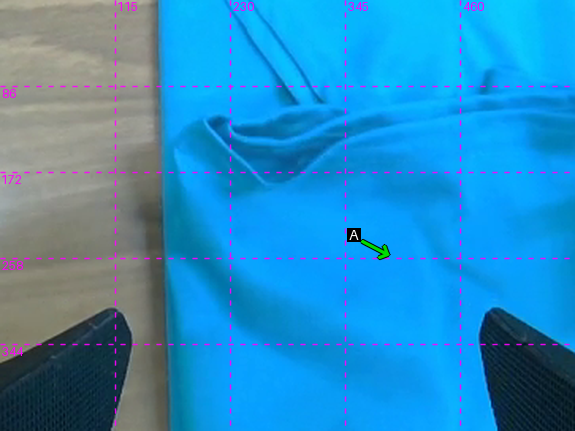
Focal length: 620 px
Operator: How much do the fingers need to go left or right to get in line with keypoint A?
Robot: right 3.2 centimeters
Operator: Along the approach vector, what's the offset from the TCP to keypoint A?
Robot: 8.7 centimeters
